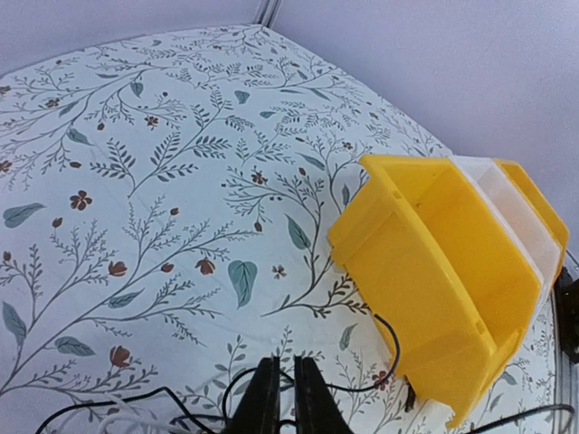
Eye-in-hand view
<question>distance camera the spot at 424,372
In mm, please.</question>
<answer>Somewhere near 164 millimetres.</answer>
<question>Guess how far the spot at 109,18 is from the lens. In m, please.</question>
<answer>The camera is 0.323 metres from the spot at 109,18.</answer>
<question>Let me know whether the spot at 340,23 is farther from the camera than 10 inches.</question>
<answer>yes</answer>
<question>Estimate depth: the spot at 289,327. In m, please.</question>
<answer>It's about 0.183 metres away.</answer>
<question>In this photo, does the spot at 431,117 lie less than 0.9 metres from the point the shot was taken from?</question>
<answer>yes</answer>
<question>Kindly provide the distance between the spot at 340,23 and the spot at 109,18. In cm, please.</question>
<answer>42.3 centimetres</answer>
